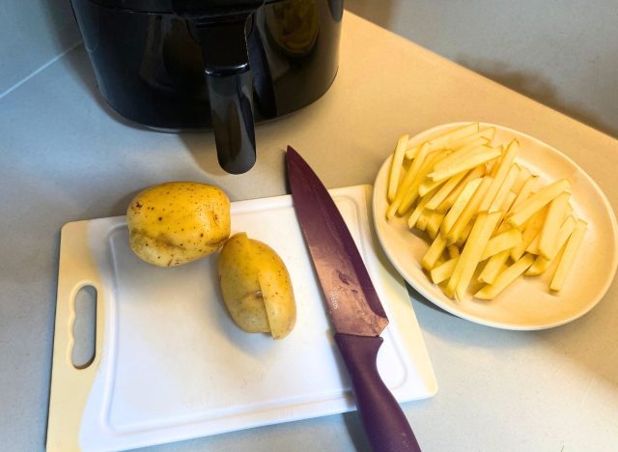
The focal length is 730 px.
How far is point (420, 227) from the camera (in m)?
0.678
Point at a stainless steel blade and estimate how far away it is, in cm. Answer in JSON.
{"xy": [334, 254], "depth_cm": 66.8}
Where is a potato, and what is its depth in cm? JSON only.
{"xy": [256, 287], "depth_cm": 60.2}
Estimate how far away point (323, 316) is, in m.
0.648
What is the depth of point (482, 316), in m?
0.627
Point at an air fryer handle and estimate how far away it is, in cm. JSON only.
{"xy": [229, 90], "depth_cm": 59.0}
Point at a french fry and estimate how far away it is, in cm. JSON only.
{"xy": [471, 254], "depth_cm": 62.6}
